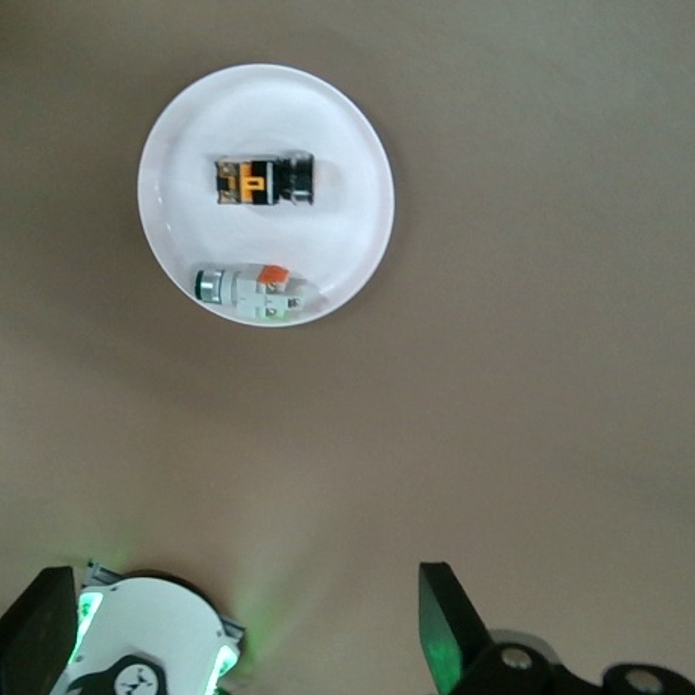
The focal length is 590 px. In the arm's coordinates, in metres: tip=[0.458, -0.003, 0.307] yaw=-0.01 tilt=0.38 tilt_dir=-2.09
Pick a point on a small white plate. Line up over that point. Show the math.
Small white plate: at (254, 107)
Where the gripper would land: (343, 269)
Offset right in the image ≈ -0.063 m
Offset up in the image ≈ 0.111 m
Image right, in the arm's axes = (cos(yaw), sin(yaw)) = (cos(-0.01), sin(-0.01)) = (1.000, -0.010)
Image up, in the arm's axes = (-sin(yaw), cos(yaw)) = (0.010, 1.000)
Move = offset right × image right + offset up × image up = -0.063 × (1.000, -0.010) + 0.111 × (0.010, 1.000) = (-0.062, 0.112) m
New position = tip + move = (0.458, -0.003) + (-0.062, 0.112) = (0.396, 0.109) m
Length of the move = √((-0.062)² + 0.112²) = 0.128 m
Already lined up (within 0.02 m)? 0.128 ≥ 0.02, so no
